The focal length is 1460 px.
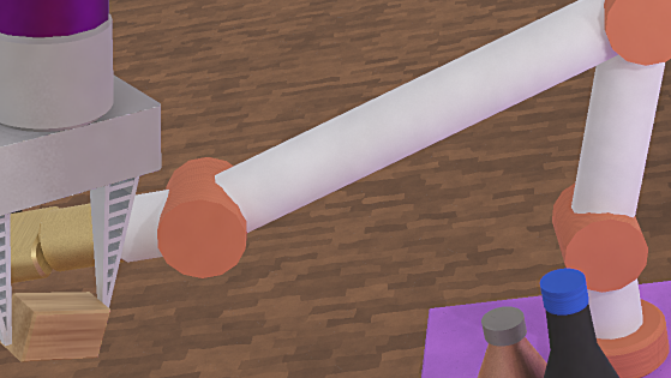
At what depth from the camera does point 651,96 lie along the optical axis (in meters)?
1.14

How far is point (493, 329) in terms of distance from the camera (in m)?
1.01

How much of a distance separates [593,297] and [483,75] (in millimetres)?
232

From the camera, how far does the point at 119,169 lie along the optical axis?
74.3cm

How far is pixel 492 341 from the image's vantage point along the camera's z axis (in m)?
1.02

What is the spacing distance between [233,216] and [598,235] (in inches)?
11.69

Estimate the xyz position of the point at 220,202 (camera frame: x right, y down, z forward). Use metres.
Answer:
(-0.086, 0.010, 1.100)

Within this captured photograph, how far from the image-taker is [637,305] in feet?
4.04

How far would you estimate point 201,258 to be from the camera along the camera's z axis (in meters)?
1.12

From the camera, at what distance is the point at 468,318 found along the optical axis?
137.2 centimetres

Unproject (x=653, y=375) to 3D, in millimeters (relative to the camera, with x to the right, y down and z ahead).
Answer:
(268, 157, 1235)

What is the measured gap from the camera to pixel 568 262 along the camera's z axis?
118.5 centimetres

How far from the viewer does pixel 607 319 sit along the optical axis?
1224 mm

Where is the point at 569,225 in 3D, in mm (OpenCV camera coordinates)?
(191, 29, 1193)
